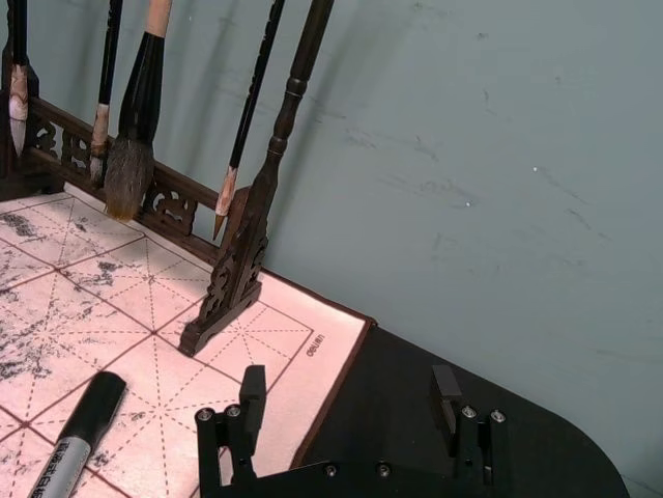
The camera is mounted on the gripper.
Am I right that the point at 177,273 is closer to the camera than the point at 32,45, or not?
yes
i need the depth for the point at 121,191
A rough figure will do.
The depth is 0.30 m.
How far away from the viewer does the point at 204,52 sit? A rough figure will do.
The camera is 0.39 m from the point at 204,52.
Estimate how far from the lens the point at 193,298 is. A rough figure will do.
The camera is 0.36 m from the point at 193,298.
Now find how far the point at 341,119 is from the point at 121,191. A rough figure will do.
Roughly 0.20 m.
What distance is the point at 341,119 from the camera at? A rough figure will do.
I'd say 0.37 m.
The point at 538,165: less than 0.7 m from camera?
yes
